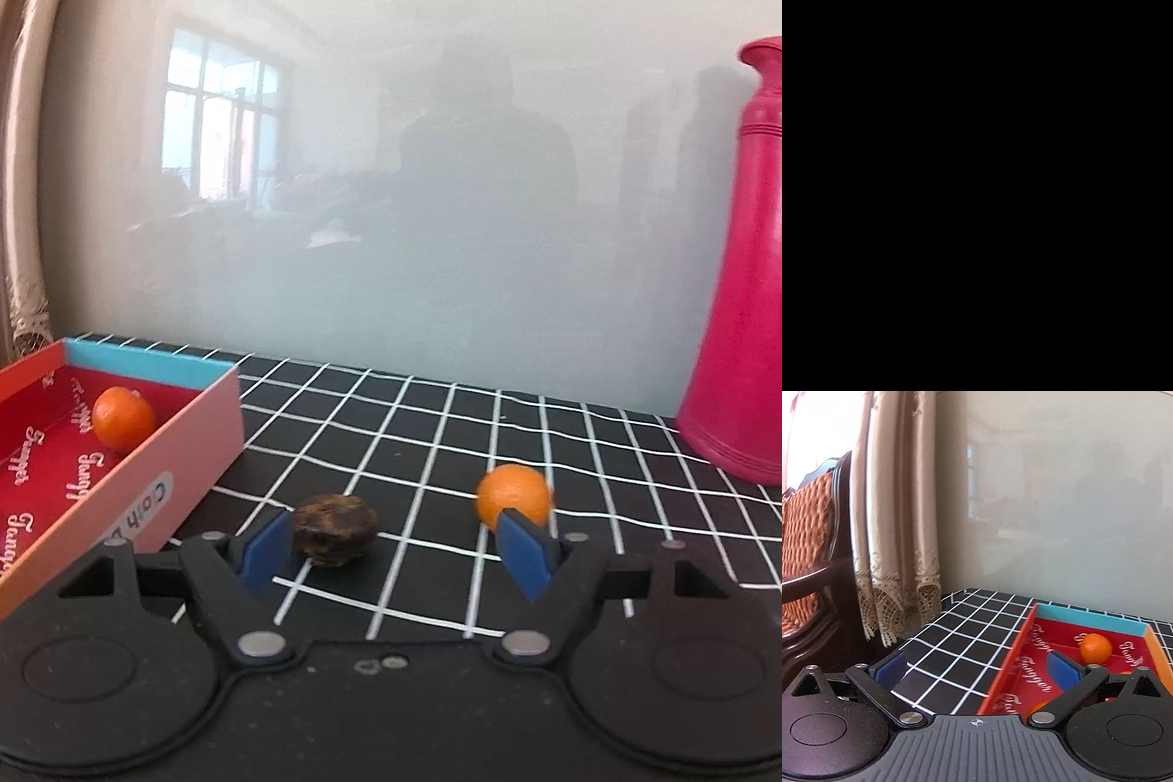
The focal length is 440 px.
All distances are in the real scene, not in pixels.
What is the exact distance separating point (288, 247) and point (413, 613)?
1.198 feet

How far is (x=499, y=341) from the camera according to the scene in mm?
414

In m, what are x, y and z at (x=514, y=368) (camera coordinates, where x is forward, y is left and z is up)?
(0.420, -0.119, 0.022)

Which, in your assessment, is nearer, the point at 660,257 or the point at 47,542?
the point at 47,542

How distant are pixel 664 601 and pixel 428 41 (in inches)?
17.35

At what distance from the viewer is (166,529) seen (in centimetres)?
19.3

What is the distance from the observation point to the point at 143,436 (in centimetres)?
24.6

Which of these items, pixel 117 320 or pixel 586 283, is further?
pixel 117 320

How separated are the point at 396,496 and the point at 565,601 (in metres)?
0.190

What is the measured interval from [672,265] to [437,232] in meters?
0.225

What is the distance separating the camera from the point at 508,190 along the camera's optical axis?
1.181 feet

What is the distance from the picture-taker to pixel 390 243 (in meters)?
0.403

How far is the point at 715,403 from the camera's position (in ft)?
0.985

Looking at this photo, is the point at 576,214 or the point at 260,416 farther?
the point at 576,214

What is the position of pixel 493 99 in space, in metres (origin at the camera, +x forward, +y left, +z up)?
(0.329, -0.090, 0.259)

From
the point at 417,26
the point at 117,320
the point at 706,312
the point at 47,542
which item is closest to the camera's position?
the point at 47,542

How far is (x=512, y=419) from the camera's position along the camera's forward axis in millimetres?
343

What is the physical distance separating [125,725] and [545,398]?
1.278 feet

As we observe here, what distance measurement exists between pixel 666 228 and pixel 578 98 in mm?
142

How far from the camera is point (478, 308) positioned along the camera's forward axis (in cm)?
40.7

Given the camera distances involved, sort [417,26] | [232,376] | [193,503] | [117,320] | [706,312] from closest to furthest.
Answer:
[193,503] → [232,376] → [417,26] → [706,312] → [117,320]

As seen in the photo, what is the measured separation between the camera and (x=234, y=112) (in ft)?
1.246

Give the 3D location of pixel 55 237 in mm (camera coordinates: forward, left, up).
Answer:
(482, 483, 225)
